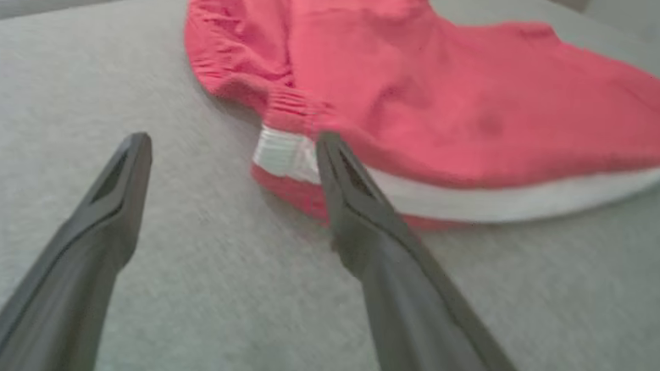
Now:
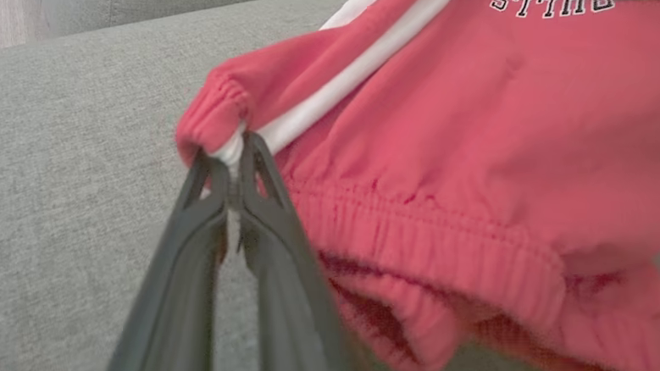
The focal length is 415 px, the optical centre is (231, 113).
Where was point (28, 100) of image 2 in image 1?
out of view
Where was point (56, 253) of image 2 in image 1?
out of view
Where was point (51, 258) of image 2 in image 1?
out of view
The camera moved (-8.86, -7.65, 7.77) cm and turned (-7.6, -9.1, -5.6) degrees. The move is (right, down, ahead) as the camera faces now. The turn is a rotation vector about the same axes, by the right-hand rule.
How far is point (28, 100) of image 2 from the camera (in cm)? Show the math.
In image 1: out of view, so can't triangulate
Depth by eye ~ 18.3 cm
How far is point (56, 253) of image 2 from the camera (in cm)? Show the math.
In image 1: out of view, so can't triangulate
Depth by eye ~ 12.8 cm
